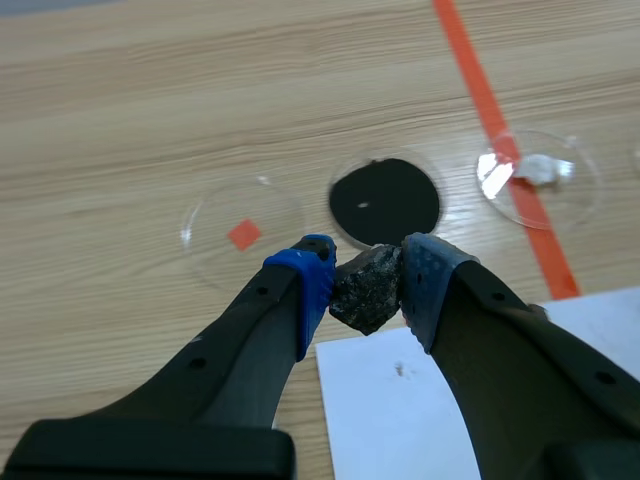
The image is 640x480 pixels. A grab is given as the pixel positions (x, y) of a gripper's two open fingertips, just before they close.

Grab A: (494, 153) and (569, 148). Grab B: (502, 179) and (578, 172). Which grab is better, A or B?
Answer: B

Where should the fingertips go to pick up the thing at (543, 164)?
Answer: [[535, 151], [545, 199]]

